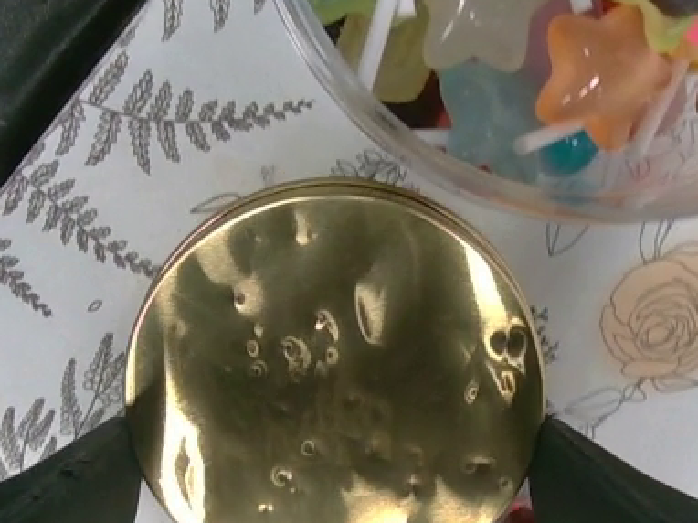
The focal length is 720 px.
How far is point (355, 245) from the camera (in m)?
0.13
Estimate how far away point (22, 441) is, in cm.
15.8
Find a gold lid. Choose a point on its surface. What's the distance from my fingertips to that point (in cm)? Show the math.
Where the fingertips would meet: at (337, 435), depth ~ 14.9 cm
Gold lid: at (333, 388), depth ~ 13.4 cm
Ahead = object depth - fingertip depth = 13.4 - 14.9 = -1.5 cm
Right of the fingertips ~ -0.1 cm
Down from the fingertips ~ -1.1 cm
Straight-line distance = sqrt(ahead**2 + right**2 + down**2) = sqrt((-1.5)**2 + (-0.1)**2 + (-1.1)**2) = 1.9 cm
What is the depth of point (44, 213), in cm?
14.3
